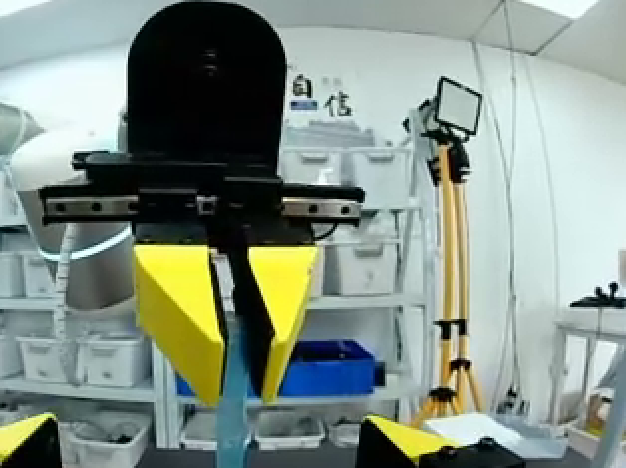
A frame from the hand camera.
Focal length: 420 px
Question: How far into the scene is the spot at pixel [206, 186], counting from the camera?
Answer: 17 cm.

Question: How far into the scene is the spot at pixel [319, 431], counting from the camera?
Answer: 182 cm.

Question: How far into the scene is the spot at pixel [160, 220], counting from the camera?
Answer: 16 cm.

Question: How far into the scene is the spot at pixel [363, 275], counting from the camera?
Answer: 176 cm.

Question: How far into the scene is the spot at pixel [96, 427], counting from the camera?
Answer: 165 cm.

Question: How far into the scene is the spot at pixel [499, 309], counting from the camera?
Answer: 244 cm.

